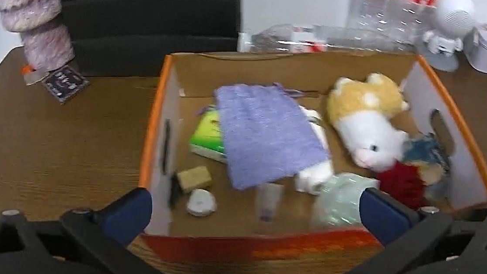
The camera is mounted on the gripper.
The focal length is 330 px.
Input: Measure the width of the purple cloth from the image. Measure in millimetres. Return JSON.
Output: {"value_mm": 92}
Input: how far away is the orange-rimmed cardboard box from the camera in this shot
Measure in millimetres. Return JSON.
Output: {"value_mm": 285}
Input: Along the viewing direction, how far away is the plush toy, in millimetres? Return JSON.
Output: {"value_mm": 334}
